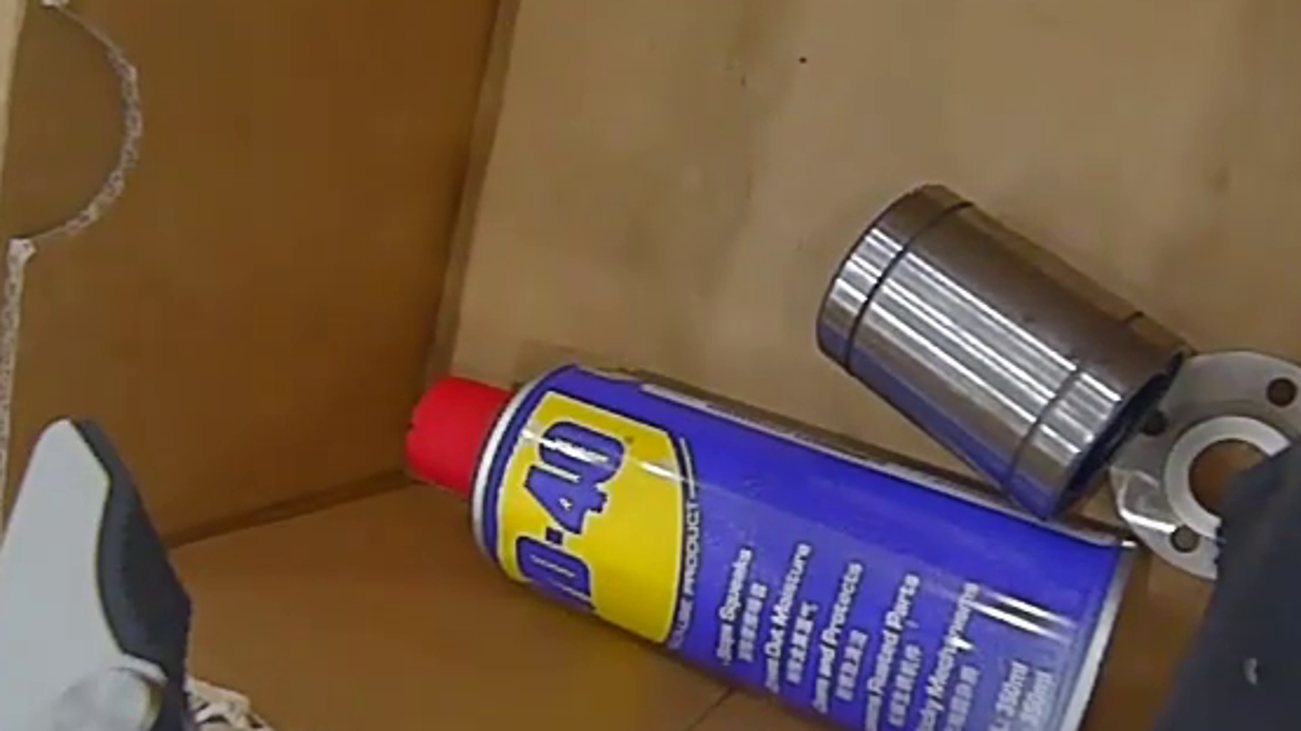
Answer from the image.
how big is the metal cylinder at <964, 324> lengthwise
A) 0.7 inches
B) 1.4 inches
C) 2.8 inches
C
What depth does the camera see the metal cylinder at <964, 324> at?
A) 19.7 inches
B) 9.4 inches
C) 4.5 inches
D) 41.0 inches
B
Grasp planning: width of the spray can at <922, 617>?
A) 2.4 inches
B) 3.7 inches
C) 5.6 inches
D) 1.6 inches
A
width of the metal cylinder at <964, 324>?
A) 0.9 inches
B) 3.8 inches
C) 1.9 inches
C
